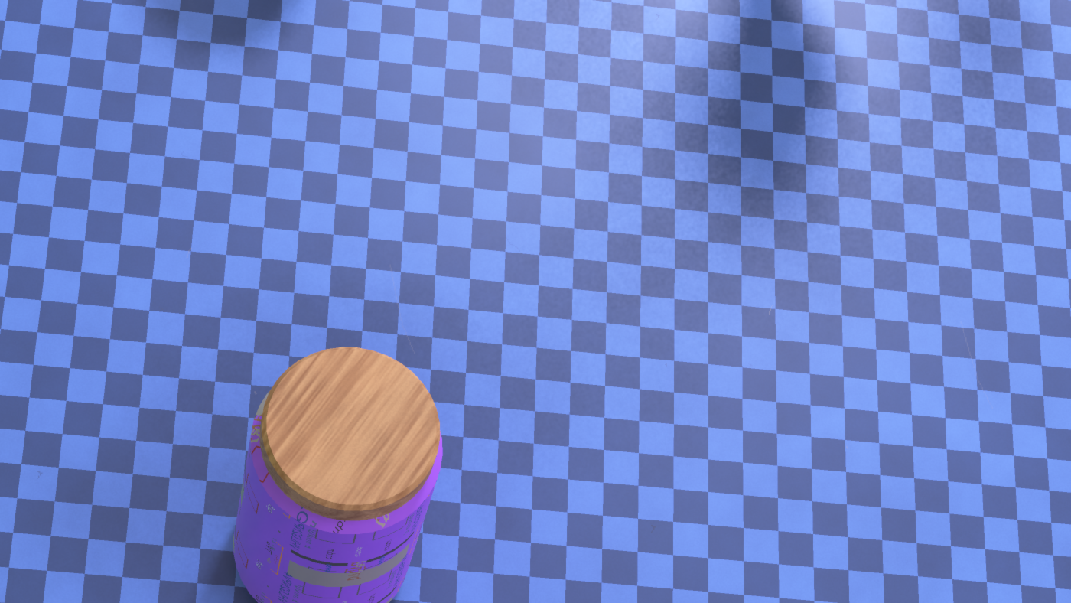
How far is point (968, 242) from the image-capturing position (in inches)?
58.16

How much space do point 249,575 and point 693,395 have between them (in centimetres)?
24.9

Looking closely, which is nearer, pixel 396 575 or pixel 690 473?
pixel 396 575

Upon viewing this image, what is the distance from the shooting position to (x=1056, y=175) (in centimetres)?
150.5

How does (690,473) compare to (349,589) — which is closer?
(349,589)

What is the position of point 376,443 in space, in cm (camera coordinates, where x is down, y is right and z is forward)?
(6.1, -6.8, 121.3)

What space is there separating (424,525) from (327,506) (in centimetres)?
16.3

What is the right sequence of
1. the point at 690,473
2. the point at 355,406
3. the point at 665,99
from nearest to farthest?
1. the point at 355,406
2. the point at 690,473
3. the point at 665,99

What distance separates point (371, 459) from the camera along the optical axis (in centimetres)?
120.9

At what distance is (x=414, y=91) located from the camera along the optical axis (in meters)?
1.465

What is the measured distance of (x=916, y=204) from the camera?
58.38 inches

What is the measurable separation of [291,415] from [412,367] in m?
0.186

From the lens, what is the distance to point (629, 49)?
1.498 m

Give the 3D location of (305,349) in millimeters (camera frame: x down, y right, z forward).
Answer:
(24, -113, 1388)

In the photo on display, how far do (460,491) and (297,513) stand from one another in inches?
6.63

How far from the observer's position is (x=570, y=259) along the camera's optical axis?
1.435 meters

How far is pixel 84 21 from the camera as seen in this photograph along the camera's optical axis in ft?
4.766
